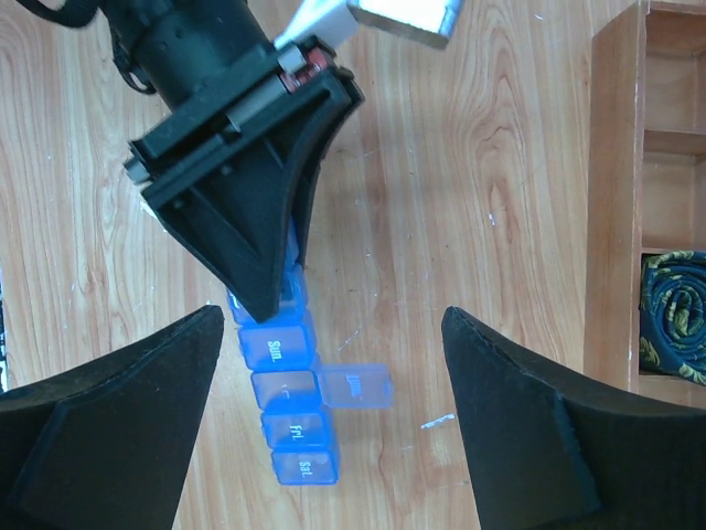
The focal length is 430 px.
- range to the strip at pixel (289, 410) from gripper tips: 11.7cm
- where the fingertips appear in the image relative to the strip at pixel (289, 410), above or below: above
